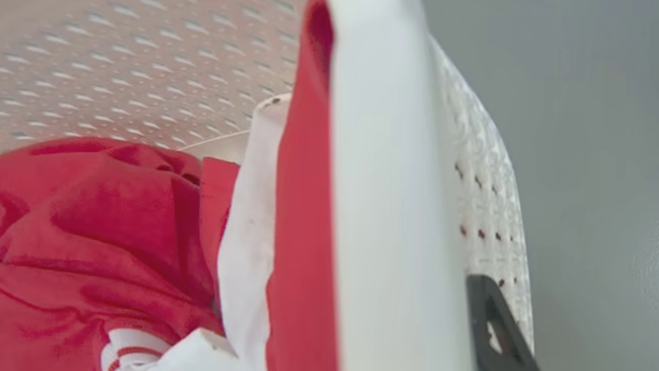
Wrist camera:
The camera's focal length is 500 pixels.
Find the depth of the surface at x=56, y=229.
Answer: 19.3 cm
Compare the depth of the surface at x=73, y=80 and the surface at x=217, y=8; which is closer to the camera?
Answer: the surface at x=217, y=8
How far is it from the surface at x=68, y=345 over to the surface at x=56, y=229?
Answer: 4.1 cm
What depth would a depth sensor at the camera report for the surface at x=68, y=345?
Answer: 18.2 cm
What's the distance to the surface at x=15, y=25 from the camera position?
Answer: 18.1 cm
camera to the surface at x=191, y=309 distance pls
Answer: 18.9 cm
